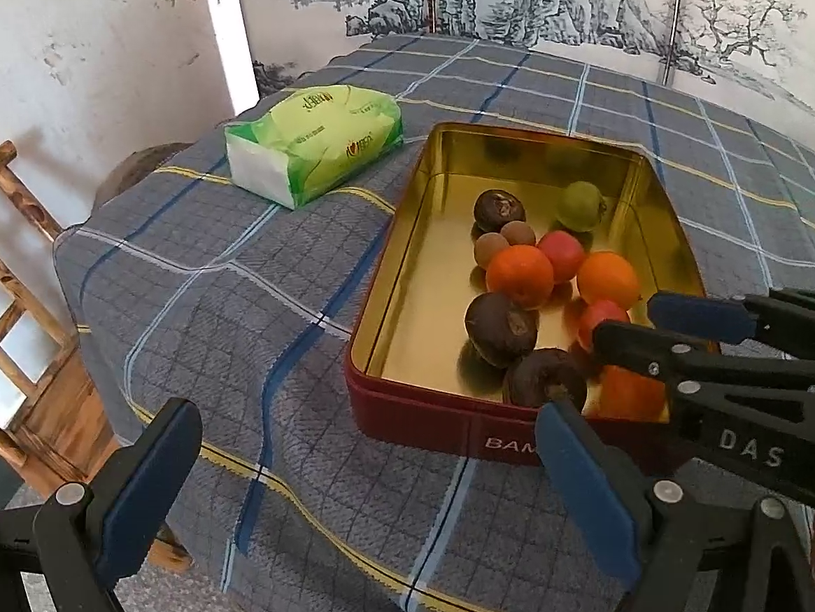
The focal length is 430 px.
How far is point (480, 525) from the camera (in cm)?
15.9
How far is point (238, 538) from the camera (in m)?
0.18
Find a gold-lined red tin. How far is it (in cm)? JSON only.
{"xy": [429, 422], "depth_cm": 16.7}
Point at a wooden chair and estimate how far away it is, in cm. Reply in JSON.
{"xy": [66, 410], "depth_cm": 56.0}
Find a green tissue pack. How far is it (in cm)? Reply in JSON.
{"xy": [313, 143], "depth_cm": 31.1}
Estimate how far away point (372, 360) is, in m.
0.21
